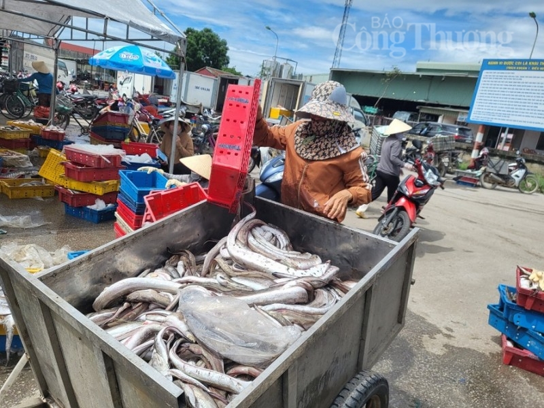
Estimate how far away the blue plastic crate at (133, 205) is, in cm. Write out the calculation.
Edge pixels: (117, 198), (145, 210)
Actual size ≈ 31.6 cm
Apparent size = √((145 - 117)² + (210 - 198)²) = 30 px
Focal length ≈ 380 px
Depth = focal length × actual size / apparent size = 380 × 31.6 / 30 = 400.3 cm
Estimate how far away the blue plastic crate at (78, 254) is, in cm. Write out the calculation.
Edge pixels: (67, 258), (88, 250)
Actual size ≈ 19.1 cm
Apparent size = √((88 - 67)² + (258 - 250)²) = 22 px
Depth = focal length × actual size / apparent size = 380 × 19.1 / 22 = 329.9 cm
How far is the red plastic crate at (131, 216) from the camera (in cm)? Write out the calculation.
Edge pixels: (116, 207), (141, 225)
Actual size ≈ 32.7 cm
Apparent size = √((141 - 116)² + (225 - 207)²) = 31 px
Depth = focal length × actual size / apparent size = 380 × 32.7 / 31 = 400.8 cm
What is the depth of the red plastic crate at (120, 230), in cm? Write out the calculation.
Edge pixels: (115, 221), (121, 237)
Actual size ≈ 18.5 cm
Apparent size = √((121 - 115)² + (237 - 221)²) = 17 px
Depth = focal length × actual size / apparent size = 380 × 18.5 / 17 = 413.5 cm
